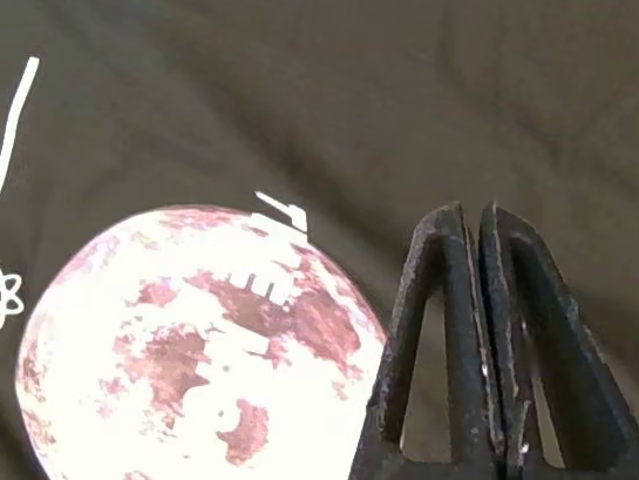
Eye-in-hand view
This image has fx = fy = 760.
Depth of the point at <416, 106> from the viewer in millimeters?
246 mm
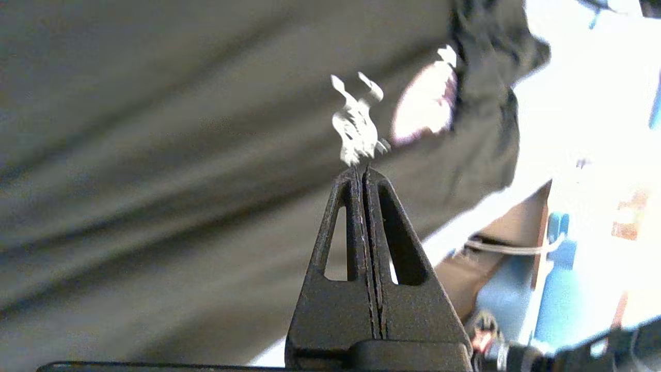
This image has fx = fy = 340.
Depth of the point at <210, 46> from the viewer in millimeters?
164 mm
